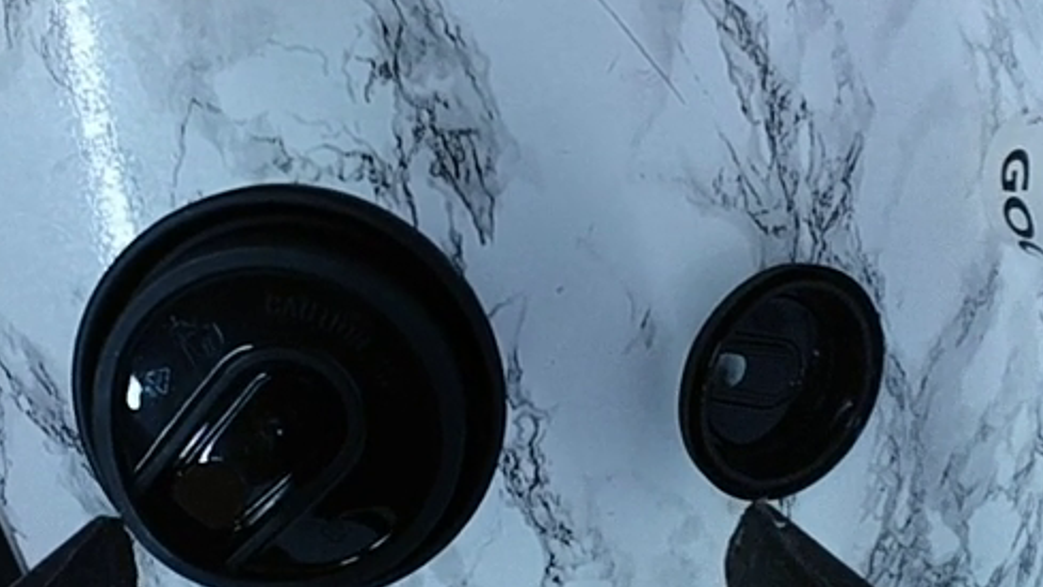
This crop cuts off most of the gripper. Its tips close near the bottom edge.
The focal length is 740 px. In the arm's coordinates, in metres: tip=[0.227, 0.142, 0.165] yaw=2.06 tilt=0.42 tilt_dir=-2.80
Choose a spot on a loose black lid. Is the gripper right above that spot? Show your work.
Loose black lid: at (783, 378)
Spot straight below the gripper: (419, 470)
Offset right in the image ≈ 0.146 m
Offset up in the image ≈ -0.026 m (measured parallel to the ground, though from here the point appears above the landing spot)
Image right, in the arm's axes = (cos(yaw), sin(yaw)) = (cos(2.06), sin(2.06)) = (-0.470, 0.883)
Image up, in the arm's axes = (-sin(yaw), cos(yaw)) = (-0.883, -0.470)
Move = offset right × image right + offset up × image up = 0.146 × (-0.470, 0.883) + (-0.026) × (-0.883, -0.470) = (-0.046, 0.141) m
Target = tip + move = (0.227, 0.142) + (-0.046, 0.141) = (0.181, 0.283) m
Distance to move = √((-0.046)² + 0.141²) = 0.148 m
Lined up (within 0.02 m)? 0.148 ≥ 0.02, so no
